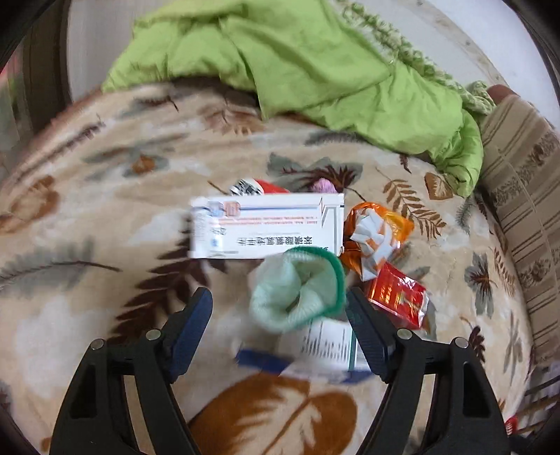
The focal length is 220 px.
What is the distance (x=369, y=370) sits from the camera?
0.121m

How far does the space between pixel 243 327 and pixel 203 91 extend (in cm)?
43.3

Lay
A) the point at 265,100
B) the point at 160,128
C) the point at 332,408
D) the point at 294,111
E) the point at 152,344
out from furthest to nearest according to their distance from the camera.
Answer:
the point at 294,111 > the point at 265,100 > the point at 160,128 > the point at 332,408 > the point at 152,344

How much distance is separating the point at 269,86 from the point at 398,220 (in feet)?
1.001

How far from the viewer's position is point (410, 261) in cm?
23.6

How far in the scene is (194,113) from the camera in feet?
1.016

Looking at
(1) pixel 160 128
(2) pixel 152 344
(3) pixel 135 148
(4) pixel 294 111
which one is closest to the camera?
(2) pixel 152 344

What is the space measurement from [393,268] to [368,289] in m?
0.041

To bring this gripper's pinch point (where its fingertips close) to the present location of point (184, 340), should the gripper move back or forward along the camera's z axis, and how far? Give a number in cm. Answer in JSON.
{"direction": "back", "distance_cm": 5.8}

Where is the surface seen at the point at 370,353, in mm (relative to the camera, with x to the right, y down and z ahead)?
(38, 50, 74)

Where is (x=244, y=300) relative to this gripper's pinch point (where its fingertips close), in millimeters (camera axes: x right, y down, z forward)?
(-27, 19, 34)

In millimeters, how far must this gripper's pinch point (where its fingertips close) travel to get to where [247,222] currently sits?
62

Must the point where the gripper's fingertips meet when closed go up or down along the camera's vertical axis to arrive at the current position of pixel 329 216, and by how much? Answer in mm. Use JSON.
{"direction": "up", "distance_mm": 48}

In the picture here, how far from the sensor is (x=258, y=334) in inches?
5.95

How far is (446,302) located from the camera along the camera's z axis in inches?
8.27

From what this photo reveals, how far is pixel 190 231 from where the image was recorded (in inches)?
7.32

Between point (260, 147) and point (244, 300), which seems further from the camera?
point (260, 147)

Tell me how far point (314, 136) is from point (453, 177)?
431 mm

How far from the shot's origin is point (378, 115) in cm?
39.9

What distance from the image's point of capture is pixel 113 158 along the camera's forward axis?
0.213m

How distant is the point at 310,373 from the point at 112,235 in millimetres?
207

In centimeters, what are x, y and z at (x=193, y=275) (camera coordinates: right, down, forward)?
(-7.0, 3.4, 16.5)

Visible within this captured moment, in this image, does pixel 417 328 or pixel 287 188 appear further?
pixel 287 188

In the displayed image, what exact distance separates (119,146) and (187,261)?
22.4cm

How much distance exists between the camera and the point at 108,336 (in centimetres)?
11.1

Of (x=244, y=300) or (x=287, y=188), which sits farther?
(x=287, y=188)

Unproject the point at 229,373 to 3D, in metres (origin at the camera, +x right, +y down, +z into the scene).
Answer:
(-0.035, 0.099, 0.126)
